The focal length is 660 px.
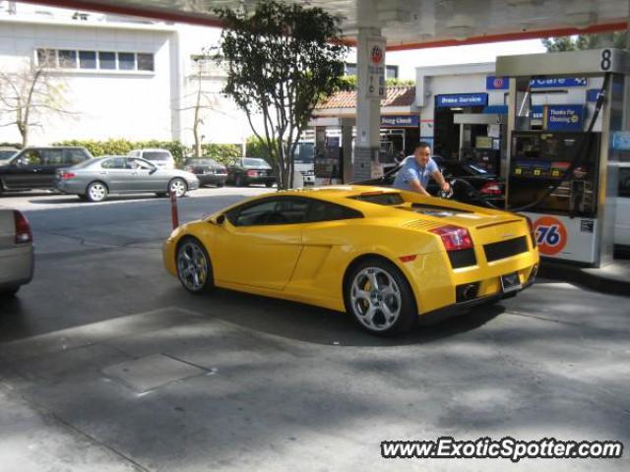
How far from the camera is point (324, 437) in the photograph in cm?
407

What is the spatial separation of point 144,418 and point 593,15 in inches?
530

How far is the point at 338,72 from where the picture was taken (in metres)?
11.1

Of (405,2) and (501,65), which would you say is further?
(405,2)

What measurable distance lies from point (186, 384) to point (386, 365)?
1604mm

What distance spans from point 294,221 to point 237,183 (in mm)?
22788

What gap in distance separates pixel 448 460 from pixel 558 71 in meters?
6.66

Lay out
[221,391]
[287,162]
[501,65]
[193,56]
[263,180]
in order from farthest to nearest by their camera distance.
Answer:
1. [193,56]
2. [263,180]
3. [287,162]
4. [501,65]
5. [221,391]

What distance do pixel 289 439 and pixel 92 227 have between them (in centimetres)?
1146

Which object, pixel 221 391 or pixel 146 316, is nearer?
pixel 221 391

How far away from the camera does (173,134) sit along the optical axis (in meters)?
38.7

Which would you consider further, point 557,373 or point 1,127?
point 1,127

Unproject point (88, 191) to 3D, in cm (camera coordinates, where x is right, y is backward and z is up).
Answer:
(-719, -2084, 142)

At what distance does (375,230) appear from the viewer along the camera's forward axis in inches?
237

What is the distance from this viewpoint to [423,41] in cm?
1769

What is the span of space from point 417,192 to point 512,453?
5.28 m

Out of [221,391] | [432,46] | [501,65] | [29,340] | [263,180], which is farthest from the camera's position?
[263,180]

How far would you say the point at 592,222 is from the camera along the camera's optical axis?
866 centimetres

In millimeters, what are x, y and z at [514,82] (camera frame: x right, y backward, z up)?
(2861, -9438, 2211)

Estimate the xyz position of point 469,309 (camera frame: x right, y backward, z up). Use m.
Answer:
(1.41, -6.00, -0.67)

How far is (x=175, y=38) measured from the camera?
125ft

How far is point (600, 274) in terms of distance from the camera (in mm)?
8227

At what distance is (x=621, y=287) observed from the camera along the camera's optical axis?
25.7ft
